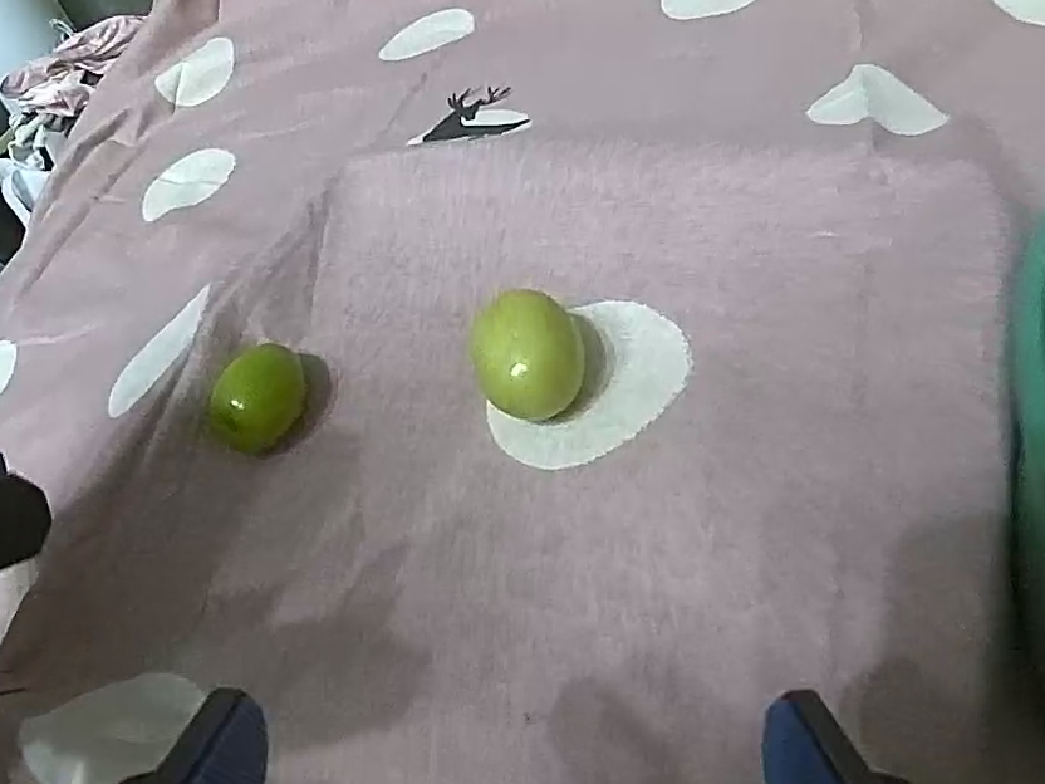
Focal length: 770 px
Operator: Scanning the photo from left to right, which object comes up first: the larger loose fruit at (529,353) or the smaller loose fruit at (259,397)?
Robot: The smaller loose fruit.
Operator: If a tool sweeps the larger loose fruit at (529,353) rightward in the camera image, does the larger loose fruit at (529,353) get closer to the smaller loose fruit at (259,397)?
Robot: No.
